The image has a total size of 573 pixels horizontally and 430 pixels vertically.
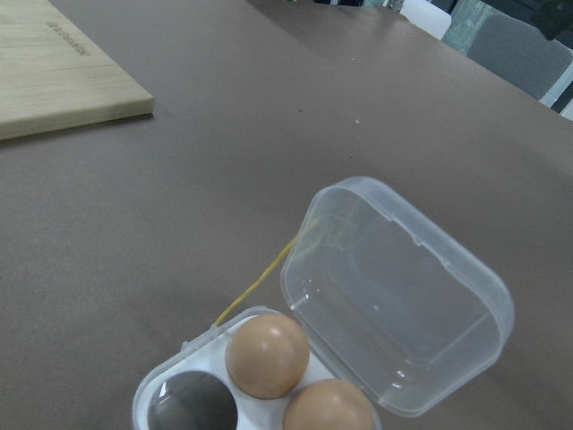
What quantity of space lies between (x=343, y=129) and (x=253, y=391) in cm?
39.4

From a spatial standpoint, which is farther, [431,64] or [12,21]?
[431,64]

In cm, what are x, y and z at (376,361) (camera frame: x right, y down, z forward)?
(4.9, 7.8, 22.6)

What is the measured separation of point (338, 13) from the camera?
0.958 m

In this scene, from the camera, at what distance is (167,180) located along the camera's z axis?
35.0cm

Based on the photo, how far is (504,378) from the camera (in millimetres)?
320

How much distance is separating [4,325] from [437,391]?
0.742ft

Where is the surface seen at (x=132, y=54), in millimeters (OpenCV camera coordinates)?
(-181, -191, 487)

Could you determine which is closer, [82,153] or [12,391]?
[12,391]

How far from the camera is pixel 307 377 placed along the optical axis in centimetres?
21.6

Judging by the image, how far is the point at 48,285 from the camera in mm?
247

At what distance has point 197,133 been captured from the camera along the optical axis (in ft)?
1.360

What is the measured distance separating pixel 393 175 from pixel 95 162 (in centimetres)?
32.1

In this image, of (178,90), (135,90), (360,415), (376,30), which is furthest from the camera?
(376,30)

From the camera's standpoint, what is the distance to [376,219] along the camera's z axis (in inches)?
7.23

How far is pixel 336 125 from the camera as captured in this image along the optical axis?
0.535 meters

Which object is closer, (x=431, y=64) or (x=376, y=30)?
(x=431, y=64)

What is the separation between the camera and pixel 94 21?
514 millimetres

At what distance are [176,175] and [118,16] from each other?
32.2 cm

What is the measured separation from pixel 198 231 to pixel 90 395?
0.138 metres

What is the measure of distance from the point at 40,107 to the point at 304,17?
64.0cm

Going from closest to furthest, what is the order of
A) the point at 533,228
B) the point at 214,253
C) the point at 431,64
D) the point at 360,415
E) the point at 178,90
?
the point at 360,415
the point at 214,253
the point at 178,90
the point at 533,228
the point at 431,64

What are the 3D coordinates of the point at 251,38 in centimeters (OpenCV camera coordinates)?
(-5.6, -28.0, 65.3)
